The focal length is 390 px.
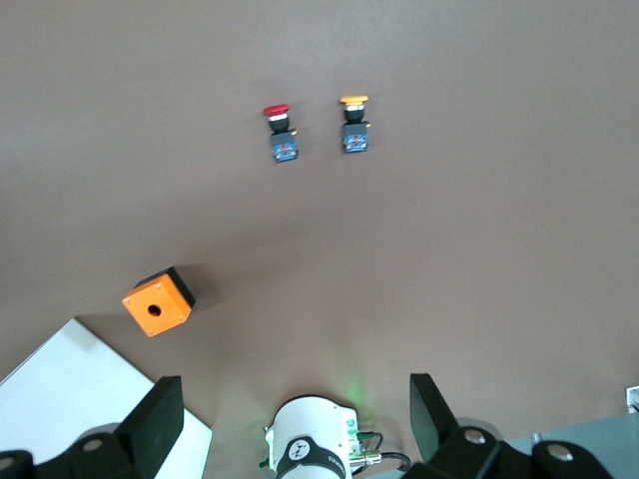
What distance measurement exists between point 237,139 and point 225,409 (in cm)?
52.7

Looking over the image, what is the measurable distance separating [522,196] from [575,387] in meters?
0.439

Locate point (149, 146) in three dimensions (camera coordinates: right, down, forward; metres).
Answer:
(-0.261, -0.144, 0.581)

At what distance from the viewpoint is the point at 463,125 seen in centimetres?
58.4

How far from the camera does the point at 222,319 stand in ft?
2.268

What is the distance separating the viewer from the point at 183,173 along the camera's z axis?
59.7 centimetres

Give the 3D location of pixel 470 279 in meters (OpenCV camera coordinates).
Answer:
(0.263, 0.068, 0.679)

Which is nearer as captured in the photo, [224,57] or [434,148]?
[224,57]

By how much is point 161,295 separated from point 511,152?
592 mm

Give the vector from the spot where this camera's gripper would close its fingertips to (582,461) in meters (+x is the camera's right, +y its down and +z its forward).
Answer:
(0.073, -0.007, -0.072)

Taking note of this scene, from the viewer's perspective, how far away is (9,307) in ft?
2.190

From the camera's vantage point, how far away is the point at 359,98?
543 mm

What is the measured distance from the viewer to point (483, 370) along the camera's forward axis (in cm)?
75.0

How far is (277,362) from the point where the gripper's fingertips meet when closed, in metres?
0.594

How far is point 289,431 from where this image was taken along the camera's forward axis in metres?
0.709

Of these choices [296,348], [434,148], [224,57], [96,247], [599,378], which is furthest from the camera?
[599,378]

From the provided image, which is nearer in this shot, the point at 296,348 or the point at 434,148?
the point at 434,148

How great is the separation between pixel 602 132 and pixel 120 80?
728 millimetres

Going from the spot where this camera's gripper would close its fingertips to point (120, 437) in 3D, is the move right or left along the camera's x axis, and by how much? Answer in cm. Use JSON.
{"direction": "left", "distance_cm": 4.9}

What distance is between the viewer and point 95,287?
66.0cm

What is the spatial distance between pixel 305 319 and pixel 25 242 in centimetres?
48.2

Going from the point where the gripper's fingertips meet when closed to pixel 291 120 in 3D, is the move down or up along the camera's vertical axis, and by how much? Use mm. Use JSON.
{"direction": "up", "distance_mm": 240}

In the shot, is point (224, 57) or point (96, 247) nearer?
point (224, 57)

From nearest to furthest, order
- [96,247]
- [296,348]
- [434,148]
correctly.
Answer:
[434,148]
[96,247]
[296,348]

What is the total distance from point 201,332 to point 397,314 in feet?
1.174

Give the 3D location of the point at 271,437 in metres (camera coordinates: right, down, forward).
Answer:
(-0.101, 0.391, 0.764)

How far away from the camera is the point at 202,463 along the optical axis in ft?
2.292
